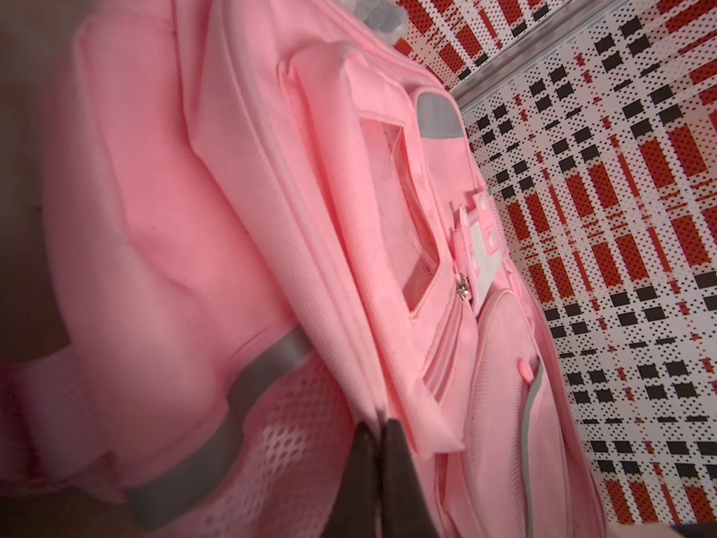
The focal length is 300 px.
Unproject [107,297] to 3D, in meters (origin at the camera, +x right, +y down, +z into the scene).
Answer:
(-0.058, 0.006, 0.073)

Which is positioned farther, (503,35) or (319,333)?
(503,35)

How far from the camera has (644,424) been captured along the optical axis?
45.9cm

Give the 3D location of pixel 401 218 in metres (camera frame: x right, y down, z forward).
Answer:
(0.023, -0.025, 0.159)

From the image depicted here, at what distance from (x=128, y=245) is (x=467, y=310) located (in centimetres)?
16.2

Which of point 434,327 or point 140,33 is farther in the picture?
point 434,327

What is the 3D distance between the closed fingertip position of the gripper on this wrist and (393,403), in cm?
1.6

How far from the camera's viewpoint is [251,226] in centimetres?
8.5

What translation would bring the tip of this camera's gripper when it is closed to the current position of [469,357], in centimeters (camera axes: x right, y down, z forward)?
(5.7, -0.3, 6.9)

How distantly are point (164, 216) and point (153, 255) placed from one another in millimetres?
10

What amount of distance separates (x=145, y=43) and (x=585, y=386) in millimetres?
670

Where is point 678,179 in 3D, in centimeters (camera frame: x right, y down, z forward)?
(46.7, -12.3, 41.2)

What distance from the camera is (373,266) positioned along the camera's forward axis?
0.10m

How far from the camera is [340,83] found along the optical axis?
106mm

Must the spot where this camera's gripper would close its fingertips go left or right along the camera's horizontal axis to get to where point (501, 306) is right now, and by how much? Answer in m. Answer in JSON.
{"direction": "right", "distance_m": 0.103}

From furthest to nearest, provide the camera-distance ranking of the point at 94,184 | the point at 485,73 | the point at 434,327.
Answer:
the point at 485,73 > the point at 434,327 > the point at 94,184

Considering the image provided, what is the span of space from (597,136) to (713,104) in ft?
0.43

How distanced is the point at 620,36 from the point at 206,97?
0.64 m

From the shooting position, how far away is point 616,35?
17.32 inches

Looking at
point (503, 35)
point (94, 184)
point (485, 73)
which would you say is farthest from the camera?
point (485, 73)

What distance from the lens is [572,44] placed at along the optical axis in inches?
18.76

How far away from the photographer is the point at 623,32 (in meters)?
0.43

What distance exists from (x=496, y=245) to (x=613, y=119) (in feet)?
1.34

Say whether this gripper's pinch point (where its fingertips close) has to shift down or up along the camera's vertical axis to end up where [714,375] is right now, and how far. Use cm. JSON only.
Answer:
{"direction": "down", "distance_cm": 9.3}

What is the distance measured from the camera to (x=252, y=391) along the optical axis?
0.09 m

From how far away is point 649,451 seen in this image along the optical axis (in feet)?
1.50

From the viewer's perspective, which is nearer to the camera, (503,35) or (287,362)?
(287,362)
